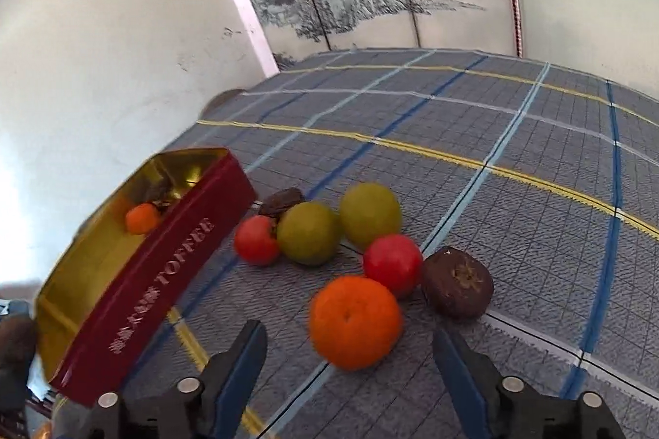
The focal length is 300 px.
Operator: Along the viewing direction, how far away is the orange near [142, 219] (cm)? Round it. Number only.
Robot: 25
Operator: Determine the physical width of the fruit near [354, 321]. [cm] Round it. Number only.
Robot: 4
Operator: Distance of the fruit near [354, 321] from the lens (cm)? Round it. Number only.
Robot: 11
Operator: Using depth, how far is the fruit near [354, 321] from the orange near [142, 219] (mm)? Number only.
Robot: 254
